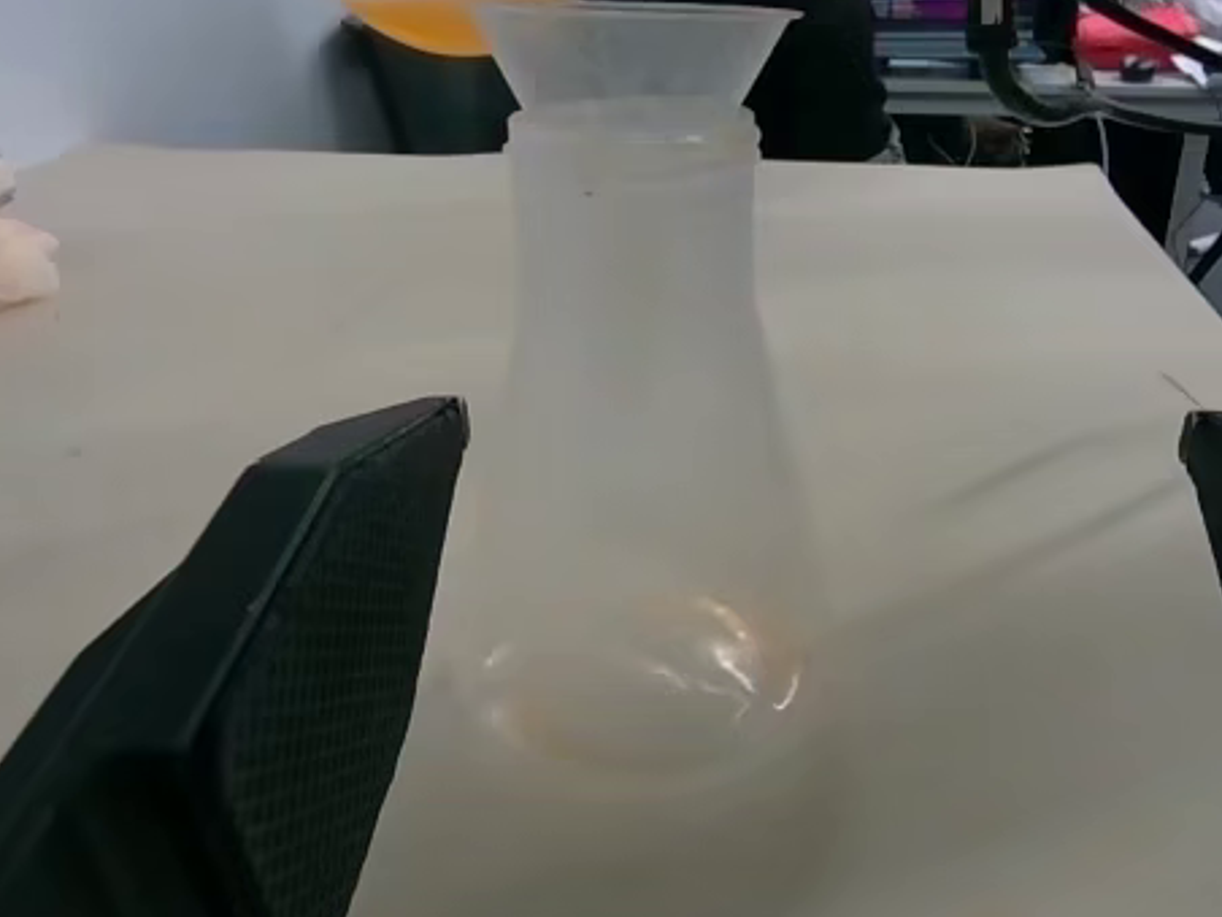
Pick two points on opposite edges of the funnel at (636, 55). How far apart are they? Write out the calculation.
Actual size ≈ 4.8 cm
Opposite edges: (496, 55), (769, 55)
Size in the image = 769 - 496 = 273 px
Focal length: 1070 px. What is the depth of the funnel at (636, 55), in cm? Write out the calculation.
Depth = focal length · actual size / size in the image = 1070 · 4.8 / 273 = 18.8 cm
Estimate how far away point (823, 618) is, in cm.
27.2
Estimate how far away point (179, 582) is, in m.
0.065
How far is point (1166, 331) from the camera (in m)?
0.465
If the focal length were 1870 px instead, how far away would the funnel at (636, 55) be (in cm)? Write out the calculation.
Depth = focal length · actual size / size in the image = 1870 · 4.8 / 273 = 32.9 cm
